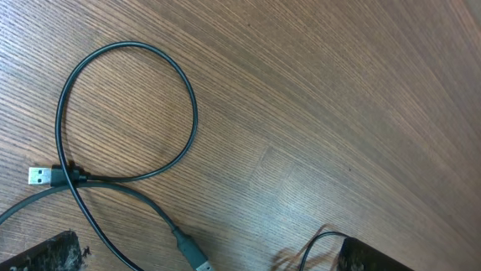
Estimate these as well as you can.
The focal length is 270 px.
(1) The gripper tips — how far from the USB plug @ [49, 176]? I need it in inches.
Solution: 5.4
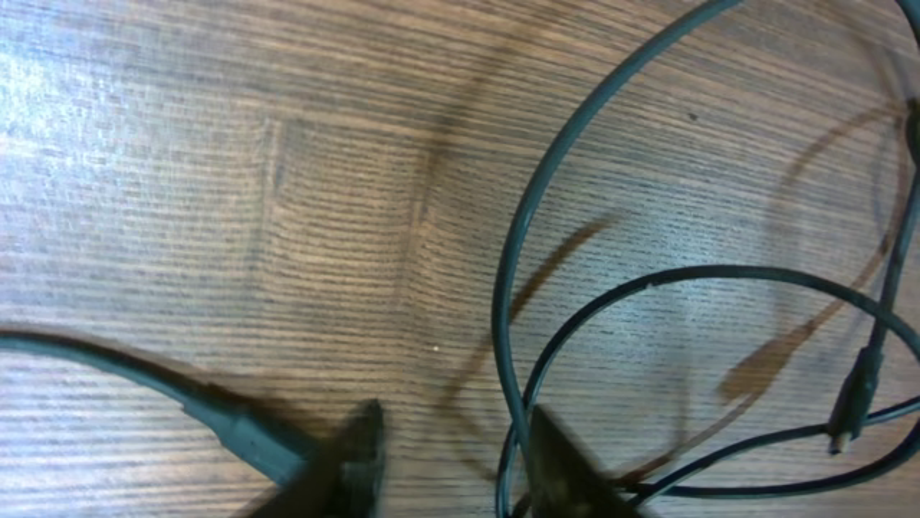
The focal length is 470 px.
(2) The gripper tips — how far from the small plug @ [857, 390]? I need it in inches.
Solution: 6.0
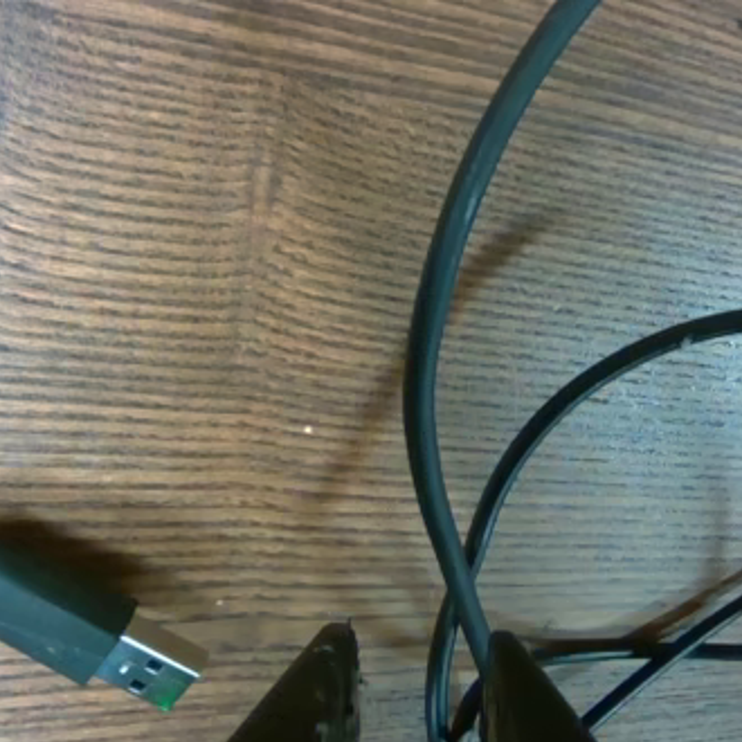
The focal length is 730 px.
(3) The gripper tips — how far from the plug @ [70, 621]? I need it in inches.
Solution: 1.9
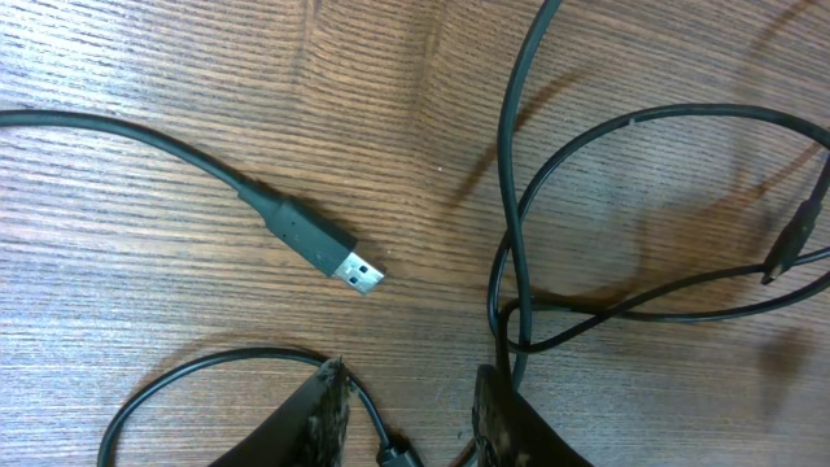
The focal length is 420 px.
(4) The gripper tips — how far from the small plug @ [791, 240]? I need it in inches.
Solution: 6.8
